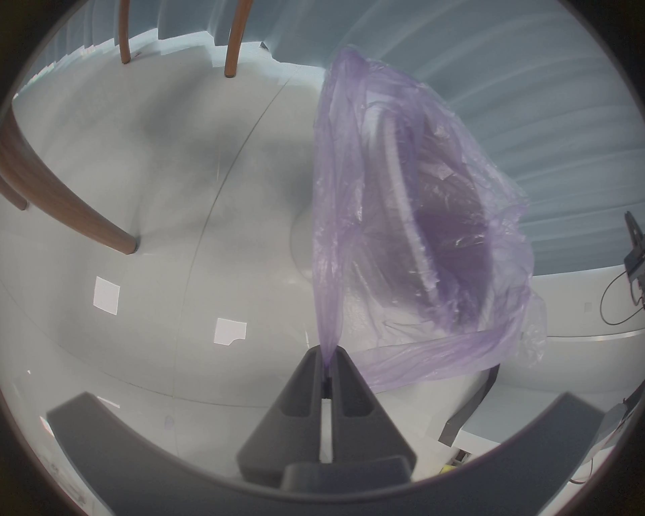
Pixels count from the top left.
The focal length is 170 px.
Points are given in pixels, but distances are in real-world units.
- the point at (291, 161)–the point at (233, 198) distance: 0.142 metres.
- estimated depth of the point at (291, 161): 0.324 metres.
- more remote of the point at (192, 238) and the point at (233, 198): The point at (233, 198).
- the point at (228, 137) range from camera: 0.261 metres.
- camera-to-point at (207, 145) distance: 0.242 metres.
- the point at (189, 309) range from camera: 0.217 metres.
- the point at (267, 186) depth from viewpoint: 0.296 metres.
